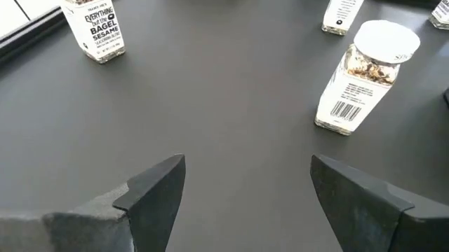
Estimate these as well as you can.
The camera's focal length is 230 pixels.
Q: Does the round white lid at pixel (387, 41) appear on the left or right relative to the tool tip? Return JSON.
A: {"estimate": "right"}
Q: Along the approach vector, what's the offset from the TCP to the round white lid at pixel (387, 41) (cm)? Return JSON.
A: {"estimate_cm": 9.6}
